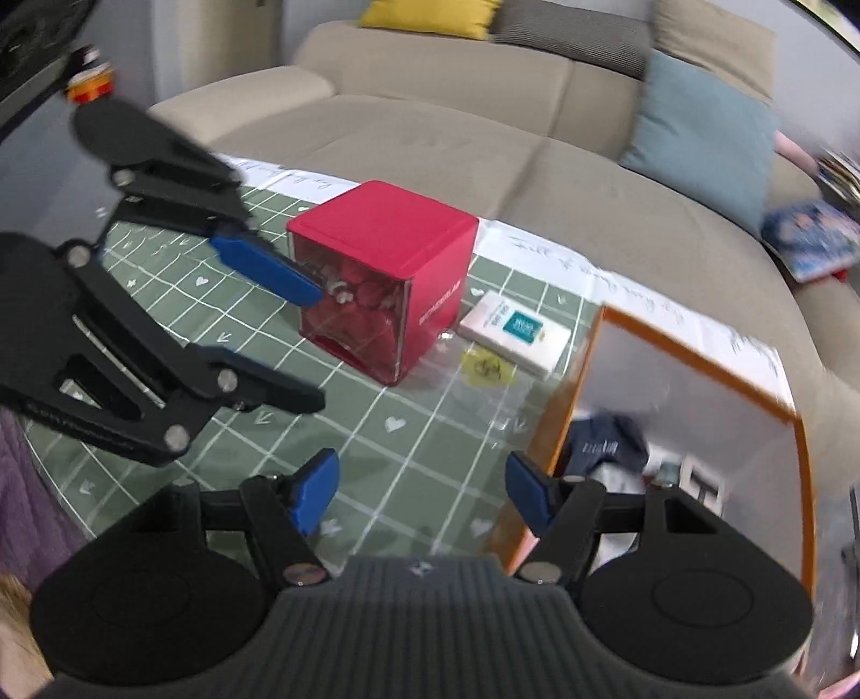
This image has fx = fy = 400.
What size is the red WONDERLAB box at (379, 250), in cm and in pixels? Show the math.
Real size ≈ 15.9 cm
Endpoints: (341, 358), (401, 188)
Size in pixels = √((401 - 341)² + (358 - 188)²) = 180 px
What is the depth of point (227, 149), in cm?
68.7
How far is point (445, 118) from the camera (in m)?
0.901
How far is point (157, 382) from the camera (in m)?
0.095
